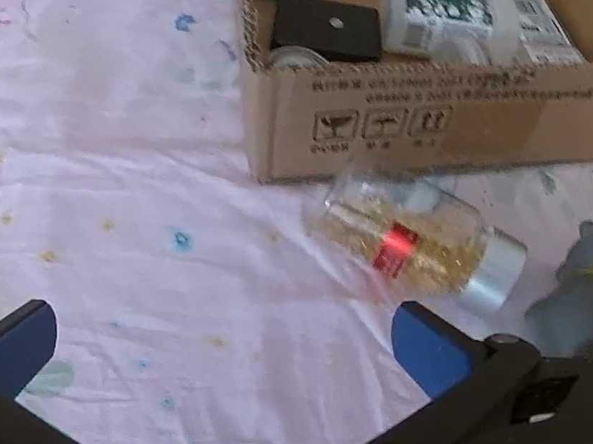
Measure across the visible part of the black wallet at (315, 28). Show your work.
Physical size: about 6.7 cm
Endpoints: (273, 22), (381, 38)
Apparent size = sqrt((381 - 273)^2 + (38 - 22)^2) = 109 px
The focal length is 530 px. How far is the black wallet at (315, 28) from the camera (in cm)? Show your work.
Depth = focal length * physical size / apparent size = 530 * 6.7 / 109 = 32.6 cm
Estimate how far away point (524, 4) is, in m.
0.329
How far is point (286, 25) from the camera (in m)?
0.312
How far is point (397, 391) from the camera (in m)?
0.205
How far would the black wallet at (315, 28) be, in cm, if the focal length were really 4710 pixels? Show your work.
Depth = focal length * physical size / apparent size = 4710 * 6.7 / 109 = 289.5 cm
